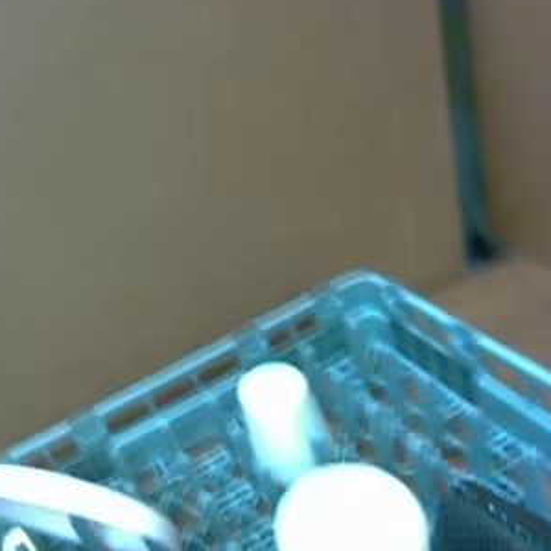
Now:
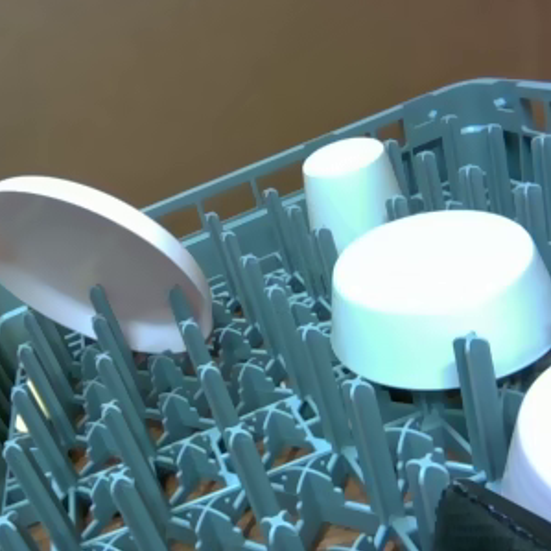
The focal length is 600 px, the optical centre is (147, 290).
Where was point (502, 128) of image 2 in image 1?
[390, 320]
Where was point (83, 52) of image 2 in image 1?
[37, 271]
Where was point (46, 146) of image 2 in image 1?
[8, 349]
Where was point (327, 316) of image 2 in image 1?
[268, 511]
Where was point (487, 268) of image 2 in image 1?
[392, 550]
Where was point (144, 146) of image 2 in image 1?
[95, 339]
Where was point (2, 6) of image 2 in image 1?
out of view
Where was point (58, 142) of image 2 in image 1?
[18, 345]
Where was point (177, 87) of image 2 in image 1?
[122, 290]
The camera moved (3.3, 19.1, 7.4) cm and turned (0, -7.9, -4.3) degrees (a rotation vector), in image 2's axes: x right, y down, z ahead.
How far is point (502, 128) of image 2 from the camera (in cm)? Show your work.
Same point in image 1: (390, 320)
Lens distortion: small
Corrected for the turn = (390, 320) rotated by (0, 7.9, 4.3) degrees = (489, 345)
Parallax in y = 345 − 128 = 217 px
Pixels from centre = 345 − 290 = 55 px
Depth = (focal length × move down − pixels from centre × move ahead) ÷ parallax = (600 × 19.1 − 55 × 7.4) ÷ 217 = (11460 − 407) ÷ 217 = 11053 ÷ 217 = 50.9 cm
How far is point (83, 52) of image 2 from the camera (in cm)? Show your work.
Same point in image 1: (37, 271)
Lens distortion: small
Corrected for the turn = (37, 271) rotated by (0, 7.9, 4.3) degrees = (123, 266)
Parallax in y = 266 − 52 = 214 px
Pixels from centre = 266 − 290 = -24 px
Depth = (focal length × move down − pixels from centre × move ahead) ÷ parallax = (600 × 19.1 − (-24) × 7.4) ÷ 214 = (11460 − (-177.6)) ÷ 214 = 11637.6 ÷ 214 = 54.4 cm
